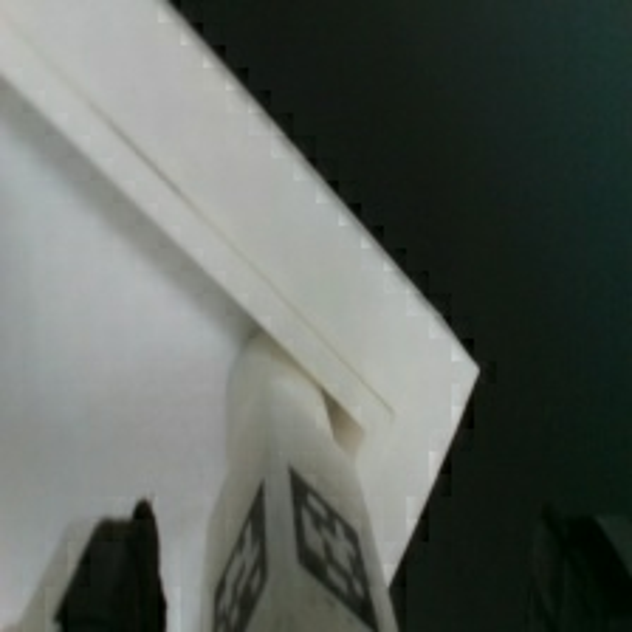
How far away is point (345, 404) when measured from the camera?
0.137m

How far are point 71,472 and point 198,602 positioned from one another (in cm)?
5.3

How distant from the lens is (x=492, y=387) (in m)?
0.178

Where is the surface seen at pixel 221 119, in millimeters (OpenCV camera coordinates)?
(-25, -28, 115)

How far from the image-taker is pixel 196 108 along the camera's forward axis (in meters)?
0.113

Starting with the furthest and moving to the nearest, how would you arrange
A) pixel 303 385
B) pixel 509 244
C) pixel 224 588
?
pixel 509 244, pixel 303 385, pixel 224 588

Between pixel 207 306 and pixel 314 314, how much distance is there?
1.67 inches

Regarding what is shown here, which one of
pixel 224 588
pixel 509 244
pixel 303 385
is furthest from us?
pixel 509 244

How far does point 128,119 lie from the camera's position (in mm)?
111

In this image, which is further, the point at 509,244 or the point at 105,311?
the point at 509,244

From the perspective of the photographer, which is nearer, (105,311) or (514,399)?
(105,311)

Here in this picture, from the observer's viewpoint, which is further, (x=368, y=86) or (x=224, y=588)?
(x=368, y=86)

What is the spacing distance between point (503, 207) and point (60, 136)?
148 mm

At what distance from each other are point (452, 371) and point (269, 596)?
81mm

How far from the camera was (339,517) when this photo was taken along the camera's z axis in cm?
10.6

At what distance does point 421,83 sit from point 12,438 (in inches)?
5.97

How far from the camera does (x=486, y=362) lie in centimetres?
17.5

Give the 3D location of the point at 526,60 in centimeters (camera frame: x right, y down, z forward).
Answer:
(7.1, -4.9, 15.6)

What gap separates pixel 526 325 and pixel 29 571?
19.0 cm

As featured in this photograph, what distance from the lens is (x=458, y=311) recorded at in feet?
0.554

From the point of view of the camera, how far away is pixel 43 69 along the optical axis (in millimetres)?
106

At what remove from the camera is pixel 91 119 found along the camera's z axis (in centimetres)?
11.0

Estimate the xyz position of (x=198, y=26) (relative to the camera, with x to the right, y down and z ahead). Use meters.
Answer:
(-0.037, -0.049, 0.136)
